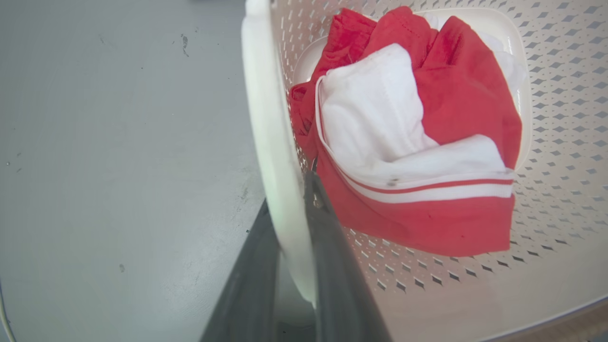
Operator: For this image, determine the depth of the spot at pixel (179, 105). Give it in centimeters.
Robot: 40.0cm
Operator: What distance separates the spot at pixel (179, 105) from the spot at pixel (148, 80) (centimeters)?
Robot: 7.1cm
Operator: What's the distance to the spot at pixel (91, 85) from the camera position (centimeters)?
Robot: 39.5cm
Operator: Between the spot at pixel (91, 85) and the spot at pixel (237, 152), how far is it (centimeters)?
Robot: 28.6cm
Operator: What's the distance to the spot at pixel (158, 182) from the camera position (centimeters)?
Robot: 39.4cm
